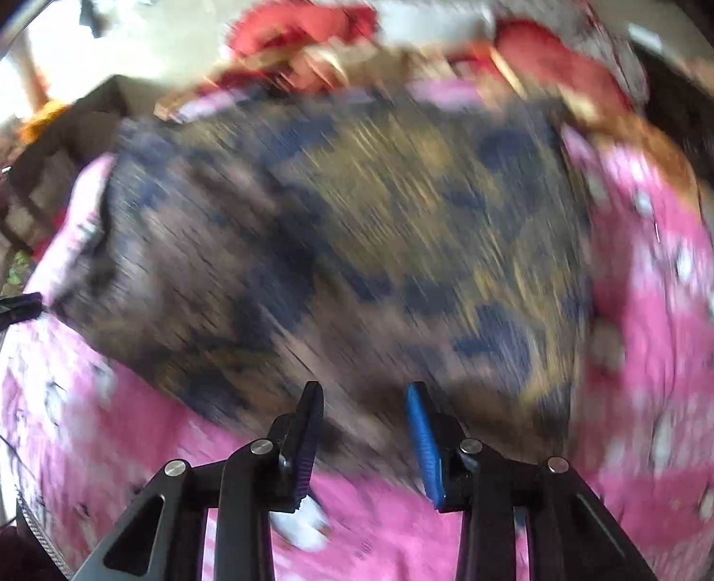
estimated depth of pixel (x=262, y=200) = 0.181 meters
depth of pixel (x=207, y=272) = 0.168 meters
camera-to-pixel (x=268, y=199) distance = 0.180 meters
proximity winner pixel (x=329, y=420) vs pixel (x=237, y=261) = pixel (x=329, y=420)
